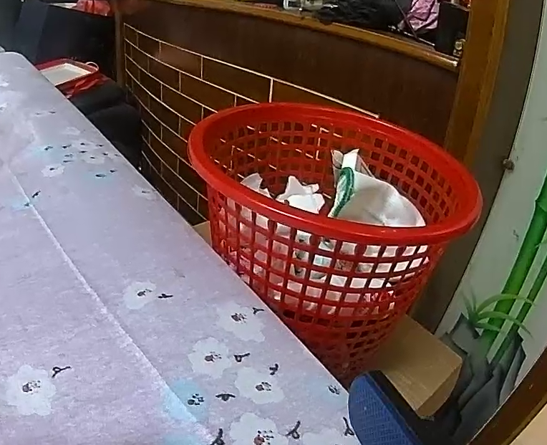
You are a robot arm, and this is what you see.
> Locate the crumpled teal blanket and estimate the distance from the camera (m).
No crumpled teal blanket in view, so I can't say.
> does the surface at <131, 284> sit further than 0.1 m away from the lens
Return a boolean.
true
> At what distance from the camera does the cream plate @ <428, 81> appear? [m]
I can't tell, because I don't see any cream plate.
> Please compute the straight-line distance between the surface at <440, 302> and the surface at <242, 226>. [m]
I get 0.571 m.
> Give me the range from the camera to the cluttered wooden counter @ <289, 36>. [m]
That's 0.663 m.
